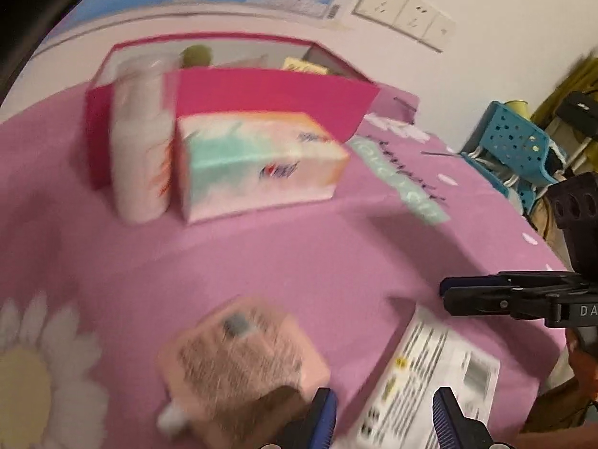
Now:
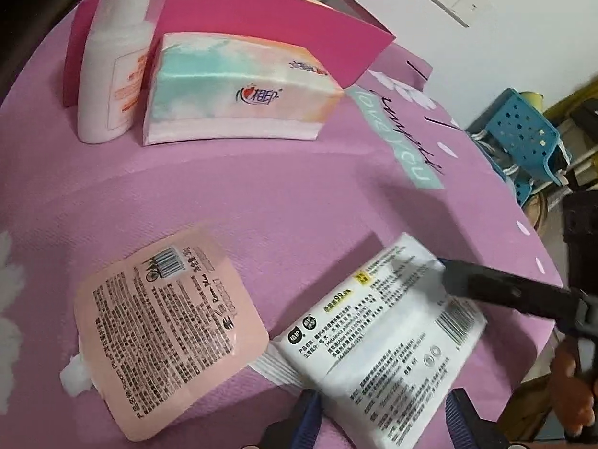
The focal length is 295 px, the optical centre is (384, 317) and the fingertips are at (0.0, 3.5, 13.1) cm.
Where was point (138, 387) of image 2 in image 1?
[231, 423]
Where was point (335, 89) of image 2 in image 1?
[341, 154]
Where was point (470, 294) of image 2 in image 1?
[471, 312]
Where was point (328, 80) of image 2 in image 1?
[334, 146]
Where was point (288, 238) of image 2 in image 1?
[330, 290]
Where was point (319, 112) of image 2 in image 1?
[331, 175]
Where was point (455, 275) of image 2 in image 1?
[449, 300]
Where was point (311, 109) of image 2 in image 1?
[324, 175]
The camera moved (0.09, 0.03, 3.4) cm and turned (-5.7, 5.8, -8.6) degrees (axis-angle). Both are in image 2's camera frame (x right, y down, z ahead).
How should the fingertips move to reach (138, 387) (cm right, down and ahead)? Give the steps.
Match in image 1: (231, 423)
Lens distortion: too large to triangulate
Depth ~ 7.2 cm
Right of the camera ~ -8.4 cm
Down from the camera ~ 2.3 cm
Offset = (right, down, depth) - fingertips = (-8.4, 2.3, 7.2) - (0.0, 3.5, 13.1) = (-8.4, -1.2, -5.9) cm
Between the fingers? no
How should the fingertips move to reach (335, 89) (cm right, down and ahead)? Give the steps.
Match in image 1: (341, 154)
Lens distortion: too large to triangulate
Depth ~ 14.9 cm
Right of the camera ~ -3.2 cm
Down from the camera ~ -15.0 cm
Offset = (right, down, depth) - fingertips = (-3.2, -15.0, 14.9) - (0.0, 3.5, 13.1) = (-3.2, -18.5, 1.8) cm
Between the fingers? no
